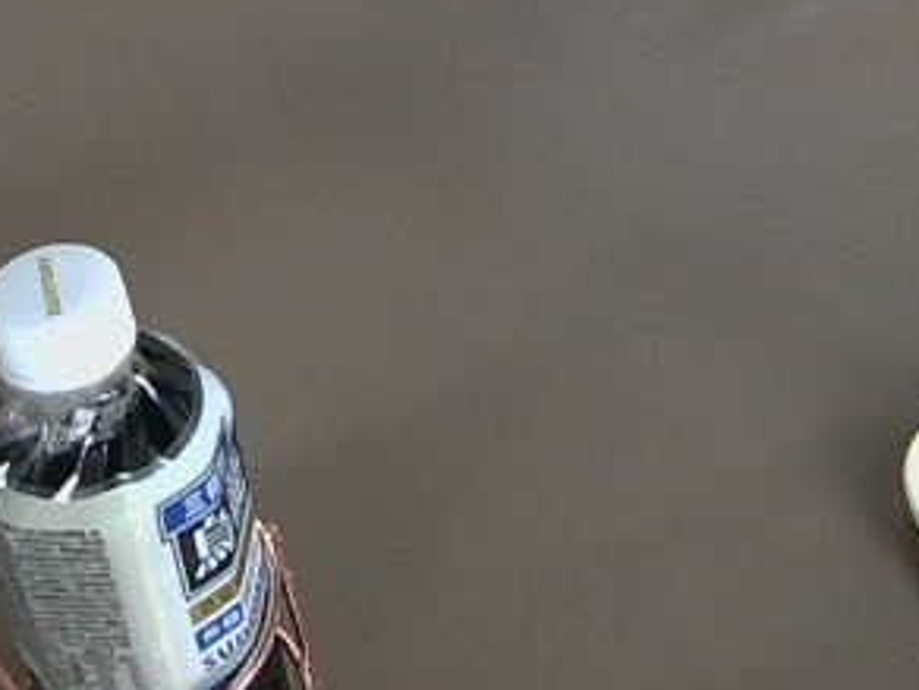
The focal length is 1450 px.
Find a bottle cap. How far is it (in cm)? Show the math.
Pixel: (58, 307)
Opposite edges: (39, 251), (77, 387)
Apparent size = sqrt((77 - 39)^2 + (387 - 251)^2) = 141 px
Real size ≈ 3.0 cm
Depth = focal length * real size / apparent size = 1450 * 3.0 / 141 = 30.9 cm
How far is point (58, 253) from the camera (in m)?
0.312
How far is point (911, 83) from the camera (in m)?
0.603
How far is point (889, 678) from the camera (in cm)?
42.4
